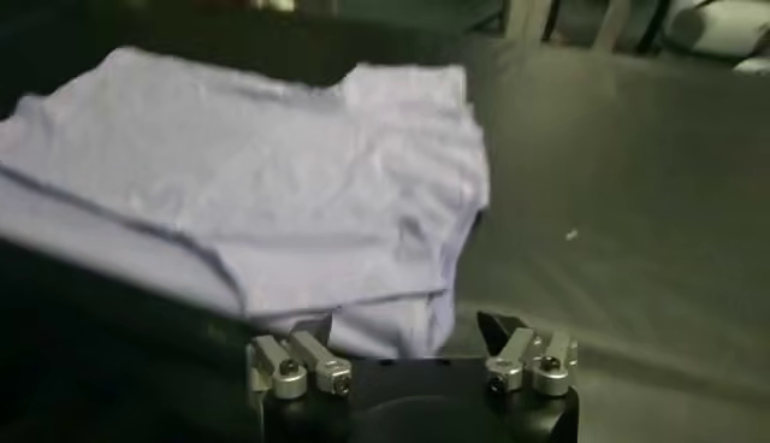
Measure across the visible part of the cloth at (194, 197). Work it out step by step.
Physical size ≈ 49.3 cm
Opposite edges: (38, 189), (475, 214)
Apparent size = √((475 − 38)² + (214 − 189)²) = 438 px
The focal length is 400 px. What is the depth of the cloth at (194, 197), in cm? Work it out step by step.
Depth = focal length × physical size ÷ apparent size = 400 × 49.3 ÷ 438 = 45.0 cm
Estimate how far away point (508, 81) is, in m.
0.632
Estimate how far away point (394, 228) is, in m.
0.397
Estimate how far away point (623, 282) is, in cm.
36.4
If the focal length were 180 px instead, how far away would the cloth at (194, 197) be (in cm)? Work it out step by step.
Depth = focal length × physical size ÷ apparent size = 180 × 49.3 ÷ 438 = 20.3 cm
